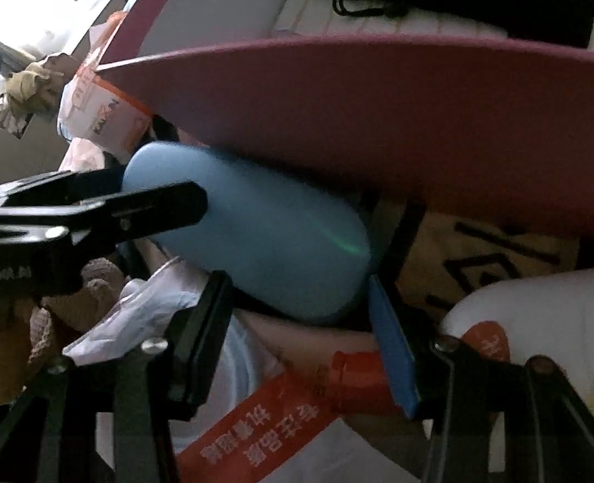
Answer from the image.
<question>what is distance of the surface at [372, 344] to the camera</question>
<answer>Looks like 0.13 m.</answer>
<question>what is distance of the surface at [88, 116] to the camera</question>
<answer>Looks like 0.21 m.</answer>
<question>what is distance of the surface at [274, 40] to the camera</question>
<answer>Looks like 0.06 m.</answer>
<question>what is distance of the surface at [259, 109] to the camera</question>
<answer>Looks like 0.09 m.</answer>
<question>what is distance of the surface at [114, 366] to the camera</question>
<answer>Looks like 0.08 m.</answer>
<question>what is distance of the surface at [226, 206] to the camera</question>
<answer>Looks like 0.14 m.</answer>
